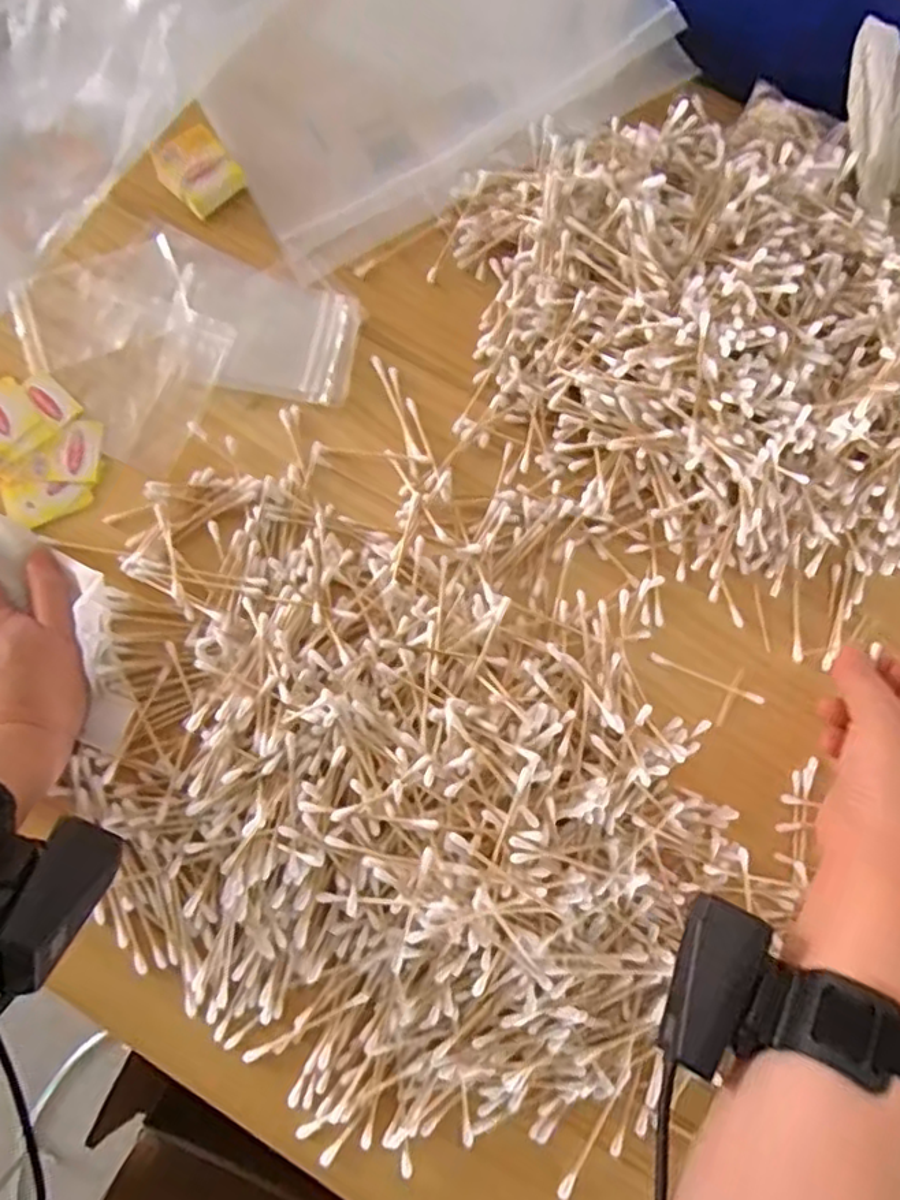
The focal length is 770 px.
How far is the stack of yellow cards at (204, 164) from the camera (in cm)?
50.1
